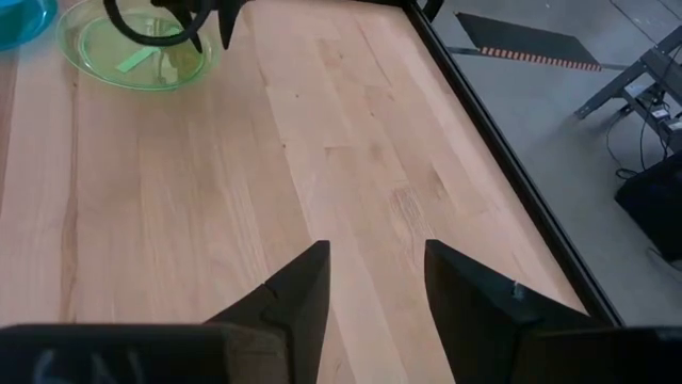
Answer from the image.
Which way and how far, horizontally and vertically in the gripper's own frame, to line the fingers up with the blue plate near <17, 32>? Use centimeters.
In the gripper's frame, pointing the fingers straight at the blue plate near <17, 32> calls for a shift of 33.2 cm to the left and 8.5 cm up.
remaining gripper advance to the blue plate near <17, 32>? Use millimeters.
Measured along the approach axis, the fingertips are short of the blue plate near <17, 32> by 278 mm.
